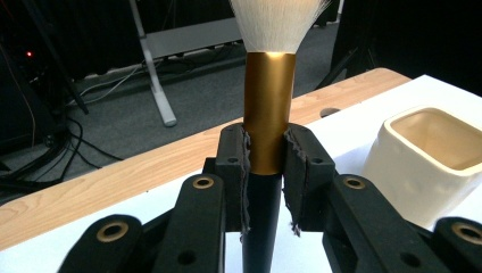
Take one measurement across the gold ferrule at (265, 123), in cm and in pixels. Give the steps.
Actual span ≈ 4.2 cm
Endpoints: (262, 174), (271, 53)
Span in the image = √((271 - 262)² + (174 - 53)²) = 121 px
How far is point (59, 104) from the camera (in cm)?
144.7
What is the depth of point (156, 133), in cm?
139.8
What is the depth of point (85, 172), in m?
1.211
